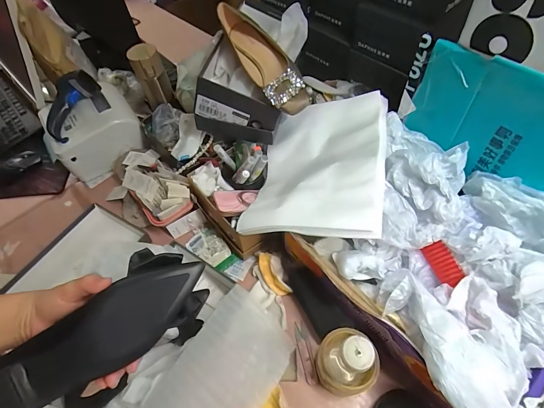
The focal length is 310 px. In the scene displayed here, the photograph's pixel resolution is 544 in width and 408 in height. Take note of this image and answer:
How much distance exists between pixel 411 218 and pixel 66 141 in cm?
71.2

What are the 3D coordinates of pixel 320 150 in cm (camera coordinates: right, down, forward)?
(9.7, -10.8, 63.2)

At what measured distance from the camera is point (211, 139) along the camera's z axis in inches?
26.58

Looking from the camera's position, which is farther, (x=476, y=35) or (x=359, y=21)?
(x=359, y=21)

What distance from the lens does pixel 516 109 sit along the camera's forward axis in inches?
16.88

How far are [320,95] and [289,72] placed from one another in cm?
23.8

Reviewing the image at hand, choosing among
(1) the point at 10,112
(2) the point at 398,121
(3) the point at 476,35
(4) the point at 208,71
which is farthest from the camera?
(1) the point at 10,112

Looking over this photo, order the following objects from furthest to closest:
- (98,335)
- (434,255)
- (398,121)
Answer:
1. (398,121)
2. (434,255)
3. (98,335)

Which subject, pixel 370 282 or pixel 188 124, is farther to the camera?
pixel 188 124

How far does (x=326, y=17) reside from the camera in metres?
0.779

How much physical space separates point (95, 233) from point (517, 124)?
78.4cm

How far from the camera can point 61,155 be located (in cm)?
69.3

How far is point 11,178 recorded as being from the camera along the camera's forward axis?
769mm

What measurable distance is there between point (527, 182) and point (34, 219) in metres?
0.970

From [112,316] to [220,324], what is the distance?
21.9 cm

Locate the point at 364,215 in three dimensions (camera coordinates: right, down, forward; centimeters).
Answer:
(13.9, 1.7, 46.9)

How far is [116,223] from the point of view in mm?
687

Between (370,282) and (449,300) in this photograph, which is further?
(370,282)

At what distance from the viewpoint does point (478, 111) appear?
47.1 centimetres

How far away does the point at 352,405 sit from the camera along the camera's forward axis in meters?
0.507

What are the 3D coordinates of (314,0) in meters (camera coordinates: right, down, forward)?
(0.103, -0.487, 0.755)

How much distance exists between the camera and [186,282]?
33.1 cm

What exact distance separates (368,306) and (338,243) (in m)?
0.113
